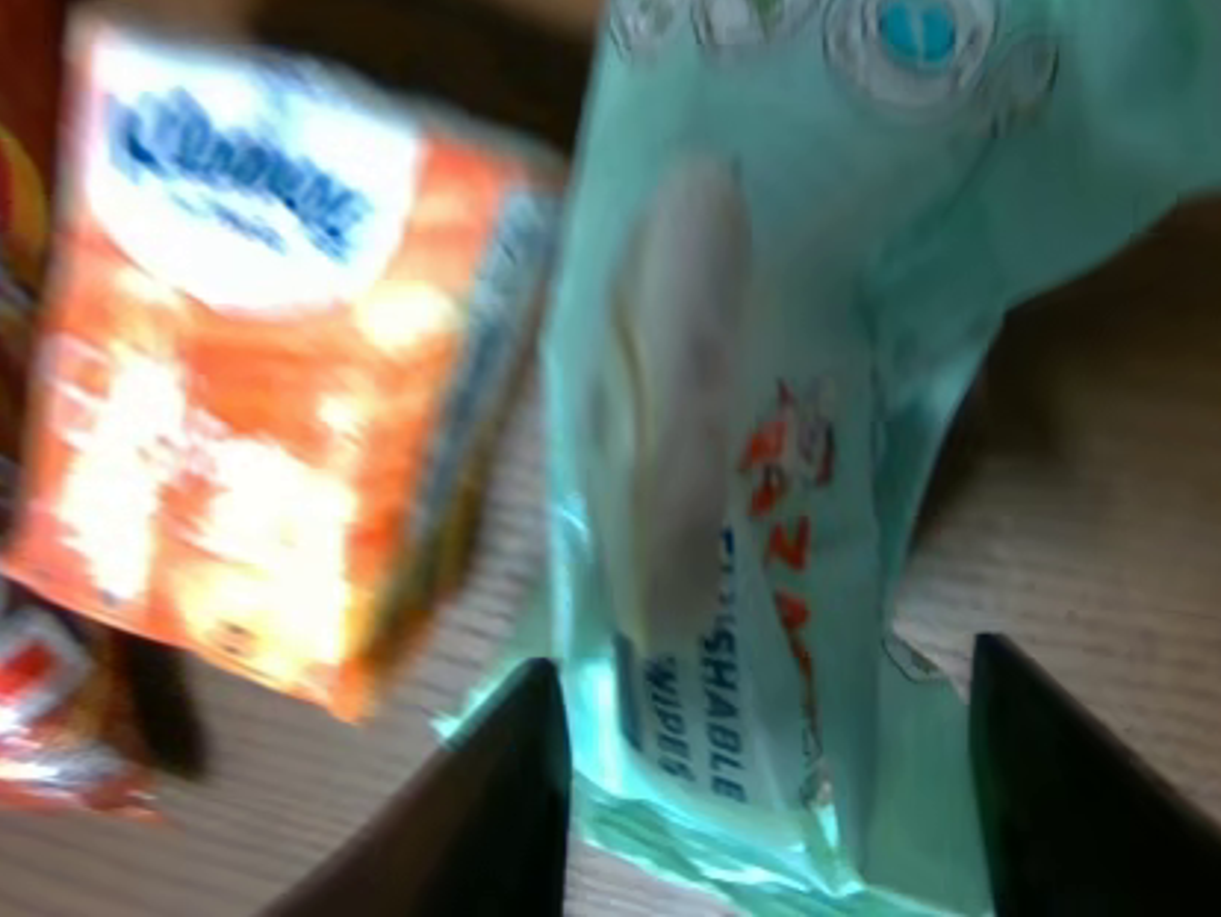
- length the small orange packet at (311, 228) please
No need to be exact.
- I'd guess 0.07 m.
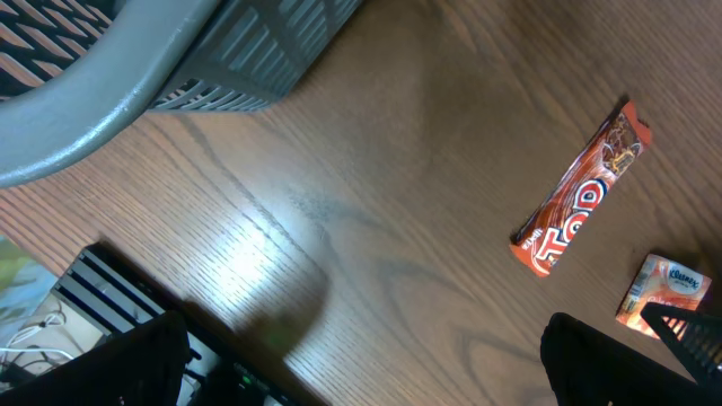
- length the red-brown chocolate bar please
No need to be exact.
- I'd guess 0.18 m.
